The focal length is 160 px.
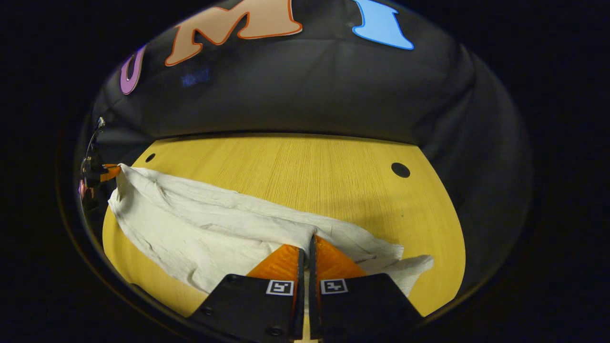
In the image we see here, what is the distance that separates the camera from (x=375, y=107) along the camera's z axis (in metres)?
0.312

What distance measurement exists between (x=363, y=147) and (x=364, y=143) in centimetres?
2.6

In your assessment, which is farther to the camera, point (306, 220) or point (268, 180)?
point (268, 180)

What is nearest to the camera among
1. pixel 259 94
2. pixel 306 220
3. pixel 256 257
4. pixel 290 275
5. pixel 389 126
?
pixel 290 275

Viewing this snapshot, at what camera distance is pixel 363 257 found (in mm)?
167

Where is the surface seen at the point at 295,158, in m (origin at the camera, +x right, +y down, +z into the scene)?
(-0.023, -0.044, 0.353)

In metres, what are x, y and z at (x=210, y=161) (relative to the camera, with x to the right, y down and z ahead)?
(-0.246, -0.042, 0.340)

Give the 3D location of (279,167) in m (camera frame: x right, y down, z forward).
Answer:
(-0.057, -0.020, 0.329)

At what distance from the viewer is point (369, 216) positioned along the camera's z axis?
241mm

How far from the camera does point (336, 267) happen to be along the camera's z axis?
86 mm

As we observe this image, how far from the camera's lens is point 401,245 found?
190 millimetres

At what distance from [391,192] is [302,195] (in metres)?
0.185

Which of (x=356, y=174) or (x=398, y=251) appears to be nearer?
(x=398, y=251)

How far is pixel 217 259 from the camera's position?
0.157 meters

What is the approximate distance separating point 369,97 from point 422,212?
0.312m

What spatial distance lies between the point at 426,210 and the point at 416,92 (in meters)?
0.328

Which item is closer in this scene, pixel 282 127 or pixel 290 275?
pixel 290 275

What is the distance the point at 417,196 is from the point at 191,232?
446mm

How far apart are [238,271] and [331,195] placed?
21.2cm

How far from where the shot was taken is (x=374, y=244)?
0.191 m

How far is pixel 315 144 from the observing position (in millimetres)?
401

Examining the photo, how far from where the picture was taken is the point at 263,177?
305mm

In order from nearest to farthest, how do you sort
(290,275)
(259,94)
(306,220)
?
(290,275), (306,220), (259,94)
